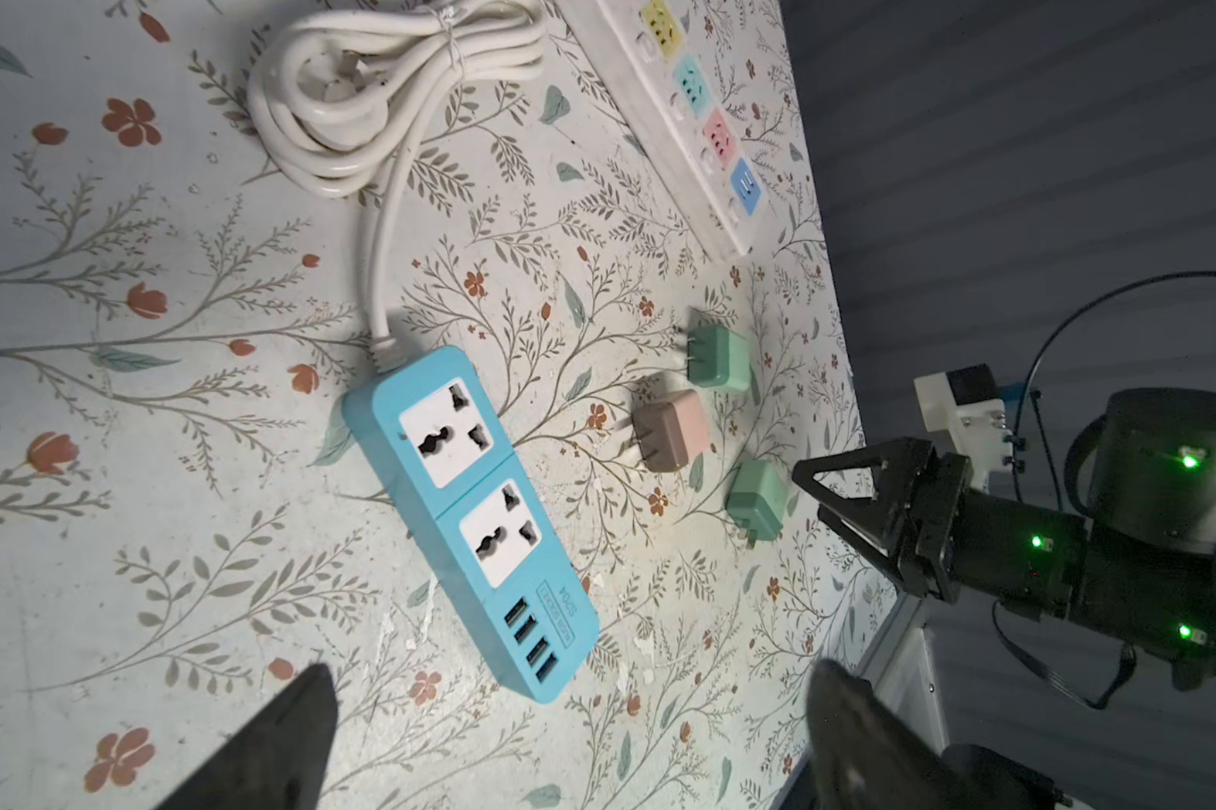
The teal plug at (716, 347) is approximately 4.9 centimetres in width.
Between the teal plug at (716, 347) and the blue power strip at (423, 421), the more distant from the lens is the teal plug.
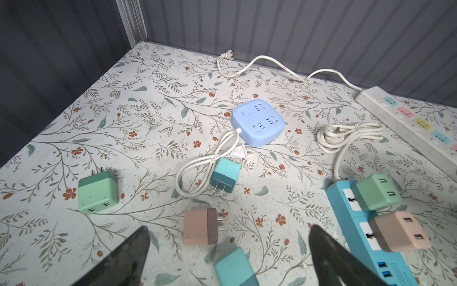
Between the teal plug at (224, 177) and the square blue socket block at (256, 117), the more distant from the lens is the square blue socket block.
